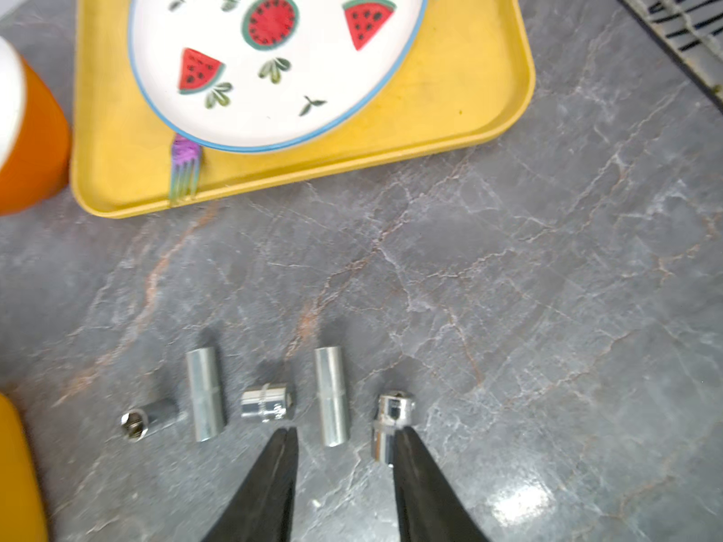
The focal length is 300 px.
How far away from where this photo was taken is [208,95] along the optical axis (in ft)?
0.667

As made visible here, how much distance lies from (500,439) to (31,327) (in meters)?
0.319

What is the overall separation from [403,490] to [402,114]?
18.6 cm

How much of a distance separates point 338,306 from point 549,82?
0.180 meters

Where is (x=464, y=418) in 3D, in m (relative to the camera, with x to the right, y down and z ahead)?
(0.055, 0.074, 0.168)

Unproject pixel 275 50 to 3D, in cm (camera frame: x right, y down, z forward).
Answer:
(-5.9, -14.1, 20.3)

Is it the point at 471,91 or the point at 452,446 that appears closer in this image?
the point at 452,446

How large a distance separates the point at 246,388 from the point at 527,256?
17.4cm

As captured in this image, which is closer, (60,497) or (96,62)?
(60,497)

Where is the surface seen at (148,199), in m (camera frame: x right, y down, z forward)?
(-0.151, -0.047, 0.205)

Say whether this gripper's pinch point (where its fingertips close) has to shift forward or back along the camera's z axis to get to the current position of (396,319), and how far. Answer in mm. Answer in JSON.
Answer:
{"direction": "forward", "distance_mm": 85}

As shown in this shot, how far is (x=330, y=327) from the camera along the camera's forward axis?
7.21 inches

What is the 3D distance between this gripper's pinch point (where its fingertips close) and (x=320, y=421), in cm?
8.8

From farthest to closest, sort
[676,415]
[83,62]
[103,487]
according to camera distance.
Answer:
1. [83,62]
2. [103,487]
3. [676,415]

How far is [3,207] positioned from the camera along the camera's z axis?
0.183m

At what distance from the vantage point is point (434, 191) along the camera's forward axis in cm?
18.8

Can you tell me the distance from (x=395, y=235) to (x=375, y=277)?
27 mm

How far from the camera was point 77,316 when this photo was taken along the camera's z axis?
20.3cm

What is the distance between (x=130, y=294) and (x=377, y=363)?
0.175 m

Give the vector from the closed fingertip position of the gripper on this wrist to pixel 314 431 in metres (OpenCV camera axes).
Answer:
(-0.023, 0.036, 0.080)

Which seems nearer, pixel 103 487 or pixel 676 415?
pixel 676 415

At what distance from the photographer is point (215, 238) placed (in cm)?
20.0

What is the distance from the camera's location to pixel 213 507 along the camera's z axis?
0.175 metres

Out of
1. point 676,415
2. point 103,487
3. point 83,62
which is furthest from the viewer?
point 83,62

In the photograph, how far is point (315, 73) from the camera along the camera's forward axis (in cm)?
19.7

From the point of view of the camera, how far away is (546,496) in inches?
6.25

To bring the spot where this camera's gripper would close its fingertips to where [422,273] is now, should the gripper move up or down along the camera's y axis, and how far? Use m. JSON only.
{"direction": "up", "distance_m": 0.049}
